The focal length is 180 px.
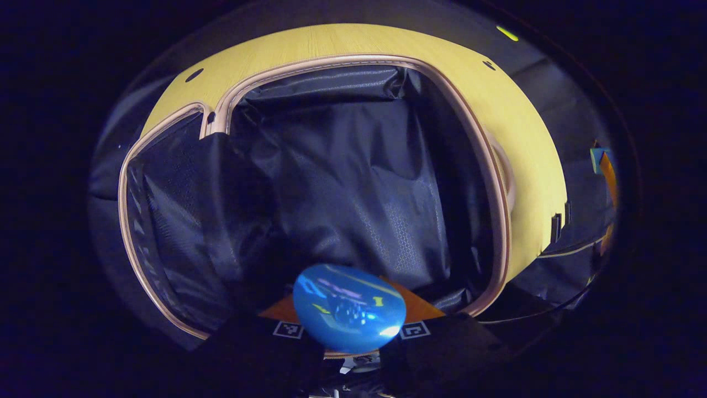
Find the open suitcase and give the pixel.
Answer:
(353, 182)

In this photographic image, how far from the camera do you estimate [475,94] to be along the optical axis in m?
0.213

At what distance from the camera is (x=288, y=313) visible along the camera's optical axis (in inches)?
2.90

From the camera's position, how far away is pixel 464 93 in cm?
20.9

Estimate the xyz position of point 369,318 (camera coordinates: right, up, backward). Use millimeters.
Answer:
(6, -49, -52)

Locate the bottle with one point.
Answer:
(349, 307)

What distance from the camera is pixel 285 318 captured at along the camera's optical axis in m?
0.069

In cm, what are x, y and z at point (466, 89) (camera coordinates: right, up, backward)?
(20.8, 23.2, -21.0)

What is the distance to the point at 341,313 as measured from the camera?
0.053m

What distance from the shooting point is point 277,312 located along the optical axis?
7.2 cm

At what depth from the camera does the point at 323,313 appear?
5.4 cm

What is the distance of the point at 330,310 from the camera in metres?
0.055

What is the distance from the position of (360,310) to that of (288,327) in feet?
0.132
